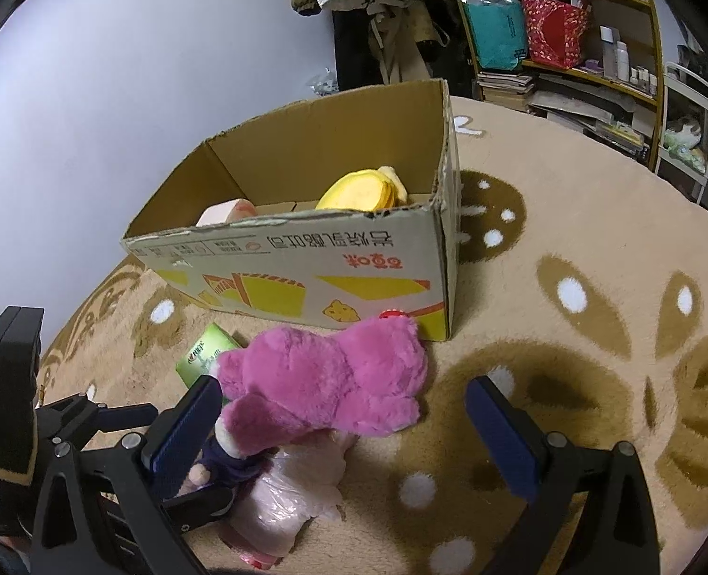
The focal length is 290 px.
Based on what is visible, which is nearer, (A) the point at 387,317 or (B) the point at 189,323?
(A) the point at 387,317

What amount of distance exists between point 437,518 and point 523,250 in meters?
0.189

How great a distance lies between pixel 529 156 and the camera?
259 millimetres

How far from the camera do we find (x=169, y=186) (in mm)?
223

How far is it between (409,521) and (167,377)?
0.237 m

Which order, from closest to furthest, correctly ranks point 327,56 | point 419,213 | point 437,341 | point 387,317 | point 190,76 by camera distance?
point 419,213, point 387,317, point 437,341, point 190,76, point 327,56

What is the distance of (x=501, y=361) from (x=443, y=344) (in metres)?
0.039

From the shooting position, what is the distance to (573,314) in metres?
0.151

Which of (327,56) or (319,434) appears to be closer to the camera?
(319,434)

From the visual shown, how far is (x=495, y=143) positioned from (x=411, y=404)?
0.308 m

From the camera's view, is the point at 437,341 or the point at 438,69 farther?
the point at 438,69

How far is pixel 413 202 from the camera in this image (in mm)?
247

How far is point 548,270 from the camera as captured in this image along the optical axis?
176mm

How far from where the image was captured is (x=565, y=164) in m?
0.237

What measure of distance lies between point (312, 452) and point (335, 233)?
117 mm

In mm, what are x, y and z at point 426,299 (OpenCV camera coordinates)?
(35, 6, 139)

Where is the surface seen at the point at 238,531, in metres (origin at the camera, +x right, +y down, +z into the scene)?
(-0.068, 0.147, 0.118)

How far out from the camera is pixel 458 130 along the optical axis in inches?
12.78

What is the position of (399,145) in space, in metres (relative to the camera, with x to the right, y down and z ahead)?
(0.038, -0.115, 0.214)

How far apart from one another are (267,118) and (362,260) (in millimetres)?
186

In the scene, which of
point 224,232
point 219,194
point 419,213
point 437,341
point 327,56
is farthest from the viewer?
point 327,56

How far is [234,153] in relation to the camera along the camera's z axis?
259 mm

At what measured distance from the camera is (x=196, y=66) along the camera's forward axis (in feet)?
2.518
